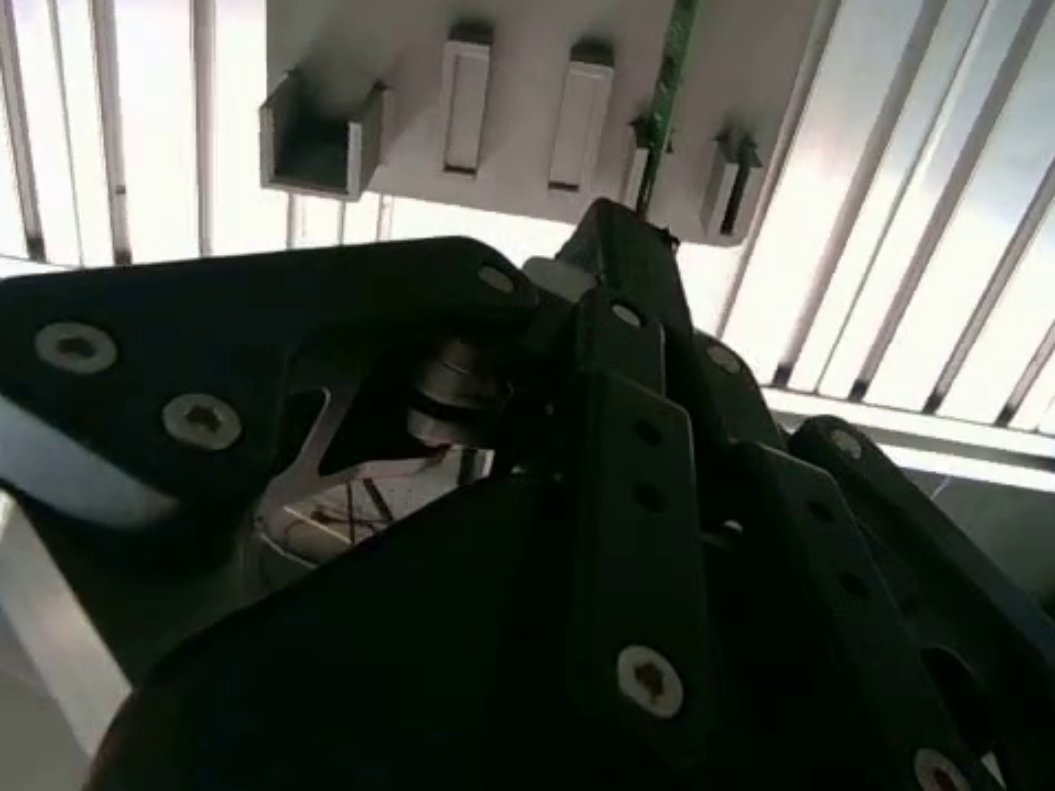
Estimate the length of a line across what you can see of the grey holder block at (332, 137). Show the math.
True size ≈ 4.4 cm
Edge pixels: (260, 125), (379, 146)
Size in the image = √((379 - 260)² + (146 - 125)²) = 121 px
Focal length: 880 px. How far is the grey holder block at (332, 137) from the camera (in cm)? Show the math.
Distance from the camera = focal length · true size / size in the image = 880 · 4.4 / 121 = 32.0 cm
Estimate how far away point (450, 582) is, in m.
0.07
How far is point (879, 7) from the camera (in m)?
0.33
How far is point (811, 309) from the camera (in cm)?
41.0
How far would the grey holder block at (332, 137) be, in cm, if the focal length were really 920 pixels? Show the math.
Distance from the camera = focal length · true size / size in the image = 920 · 4.4 / 121 = 33.5 cm
